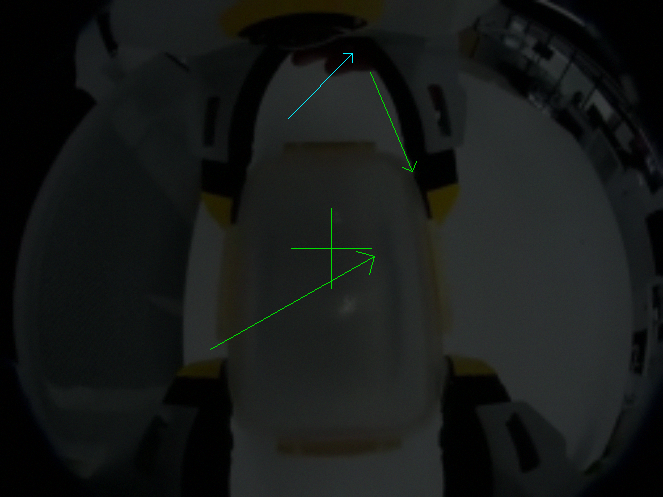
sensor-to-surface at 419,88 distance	72 millimeters
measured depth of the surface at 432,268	175 millimeters
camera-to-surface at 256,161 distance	221 millimeters
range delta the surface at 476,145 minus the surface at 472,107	-43 millimeters
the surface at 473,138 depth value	249 millimeters
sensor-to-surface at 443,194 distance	122 millimeters
